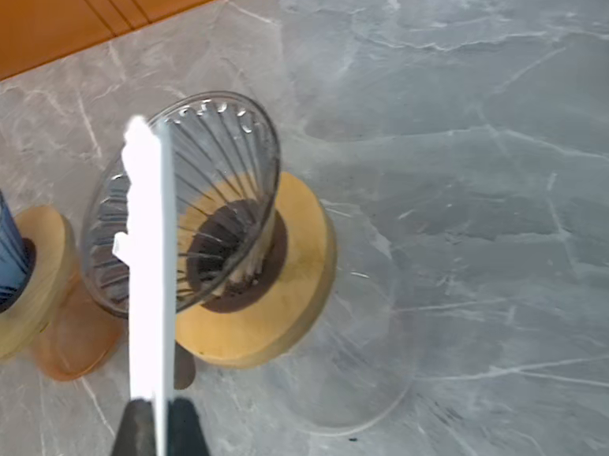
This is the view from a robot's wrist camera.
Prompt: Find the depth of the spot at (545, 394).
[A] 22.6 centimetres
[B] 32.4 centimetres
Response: [B]

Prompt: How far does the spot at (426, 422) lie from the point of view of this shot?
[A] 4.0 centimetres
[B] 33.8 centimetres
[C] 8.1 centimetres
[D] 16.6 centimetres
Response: [B]

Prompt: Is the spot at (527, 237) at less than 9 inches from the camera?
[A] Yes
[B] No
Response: [B]

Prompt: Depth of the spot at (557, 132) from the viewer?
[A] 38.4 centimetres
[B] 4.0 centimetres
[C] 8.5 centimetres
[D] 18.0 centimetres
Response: [A]

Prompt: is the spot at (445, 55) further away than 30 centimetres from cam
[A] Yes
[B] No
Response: [A]

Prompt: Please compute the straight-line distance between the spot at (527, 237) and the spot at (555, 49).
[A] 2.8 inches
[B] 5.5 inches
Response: [B]

